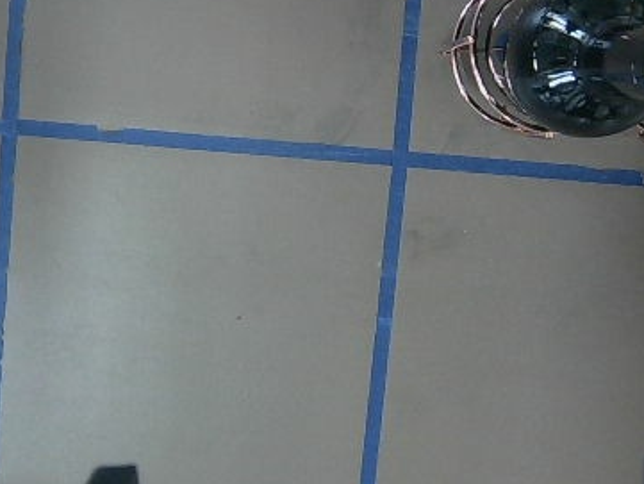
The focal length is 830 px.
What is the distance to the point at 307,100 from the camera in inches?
20.06

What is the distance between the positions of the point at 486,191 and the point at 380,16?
0.127 m

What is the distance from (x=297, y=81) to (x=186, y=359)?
0.191 m

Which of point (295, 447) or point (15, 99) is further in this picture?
point (295, 447)

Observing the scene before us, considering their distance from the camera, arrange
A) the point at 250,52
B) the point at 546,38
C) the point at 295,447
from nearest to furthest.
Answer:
the point at 546,38, the point at 250,52, the point at 295,447

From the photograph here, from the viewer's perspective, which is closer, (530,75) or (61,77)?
(530,75)

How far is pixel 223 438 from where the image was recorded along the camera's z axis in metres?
0.547

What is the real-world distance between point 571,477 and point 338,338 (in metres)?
0.177

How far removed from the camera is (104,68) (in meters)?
0.507

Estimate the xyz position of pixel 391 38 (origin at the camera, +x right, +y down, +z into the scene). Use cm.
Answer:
(4.3, -12.5, 50.3)

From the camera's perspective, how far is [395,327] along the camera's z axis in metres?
0.534

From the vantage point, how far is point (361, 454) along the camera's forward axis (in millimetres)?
548

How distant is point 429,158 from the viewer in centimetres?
51.5

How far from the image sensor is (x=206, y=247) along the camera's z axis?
0.526m

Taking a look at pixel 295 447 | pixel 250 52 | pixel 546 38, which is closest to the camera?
pixel 546 38

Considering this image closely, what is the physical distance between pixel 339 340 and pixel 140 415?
0.451ft

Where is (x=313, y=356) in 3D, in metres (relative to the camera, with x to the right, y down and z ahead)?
(-0.006, 0.072, 0.537)

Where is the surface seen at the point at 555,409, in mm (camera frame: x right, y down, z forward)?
(150, 107, 542)

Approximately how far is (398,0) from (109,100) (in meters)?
0.189

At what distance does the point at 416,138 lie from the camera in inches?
20.21

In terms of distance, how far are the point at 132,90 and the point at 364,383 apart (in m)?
0.236

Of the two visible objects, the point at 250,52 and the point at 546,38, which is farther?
the point at 250,52

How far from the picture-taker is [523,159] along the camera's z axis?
1.690 ft
